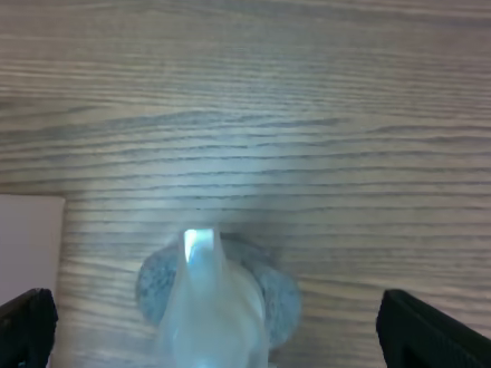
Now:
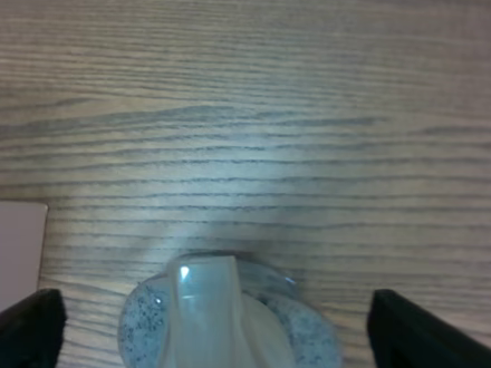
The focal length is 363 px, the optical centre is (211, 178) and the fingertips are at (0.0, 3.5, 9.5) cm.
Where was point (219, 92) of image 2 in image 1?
[208, 99]
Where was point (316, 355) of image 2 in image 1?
[282, 302]
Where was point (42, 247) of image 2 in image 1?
[62, 233]
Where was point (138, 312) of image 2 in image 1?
[150, 277]
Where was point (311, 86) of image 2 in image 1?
[286, 93]
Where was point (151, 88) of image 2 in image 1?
[150, 97]
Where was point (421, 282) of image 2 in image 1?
[376, 254]
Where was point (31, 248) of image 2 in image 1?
[52, 234]
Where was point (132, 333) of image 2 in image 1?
[146, 292]
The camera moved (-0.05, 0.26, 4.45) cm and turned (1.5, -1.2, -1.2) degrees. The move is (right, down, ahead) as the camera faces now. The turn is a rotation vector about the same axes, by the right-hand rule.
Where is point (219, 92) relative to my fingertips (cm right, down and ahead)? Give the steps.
Match in image 1: (208, 99)
Lens distortion: small
With the camera's turn undone = (208, 99) rotated by (-1.5, 1.2, 1.2) degrees = (217, 109)
Disparity in y = 109 − 92 = 17 px
Pixels from centre = 109 − 178 = -69 px
Depth = (focal length × move down − pixels from centre × move ahead) ÷ disparity = (363 × 0.26 − (-69) × 4.45) ÷ 17 = (94.38 − (-307.05)) ÷ 17 = 401.43 ÷ 17 = 23.6 cm
Right of the camera = (x − centre x) × depth ÷ focal length = (219 − 211) × 23.6 ÷ 363 = 0.5 cm
Down from the camera = (y − centre y) × depth ÷ focal length = (92 − 178) × 23.6 ÷ 363 = -5.6 cm
Offset = (right, down, depth) − fingertips = (0.5, -5.6, 23.6) − (0.0, 3.5, 9.5) = (0.5, -9.1, 14.1) cm
Would the fingertips close on that exact spot? no
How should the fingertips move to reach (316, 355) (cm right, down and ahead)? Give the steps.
Match in image 1: (282, 302)
Lens distortion: small
With the camera's turn undone = (282, 302) rotated by (-1.5, 1.2, 1.2) degrees = (288, 315)
Disparity in y = 315 − 355 = -40 px
Pixels from centre = 315 − 178 = 137 px
Depth = (focal length × move down − pixels from centre × move ahead) ÷ disparity = (363 × 0.26 − 137 × 4.45) ÷ (-40) = (94.38 − 609.65) ÷ (-40) = -515.27 ÷ (-40) = 12.9 cm
Right of the camera = (x − centre x) × depth ÷ focal length = (316 − 211) × 12.9 ÷ 363 = 3.7 cm
Down from the camera = (y − centre y) × depth ÷ focal length = (355 − 178) × 12.9 ÷ 363 = 6.3 cm
Offset = (right, down, depth) − fingertips = (3.7, 6.3, 12.9) − (0.0, 3.5, 9.5) = (3.7, 2.8, 3.4) cm
Would the fingertips close on that exact spot? no
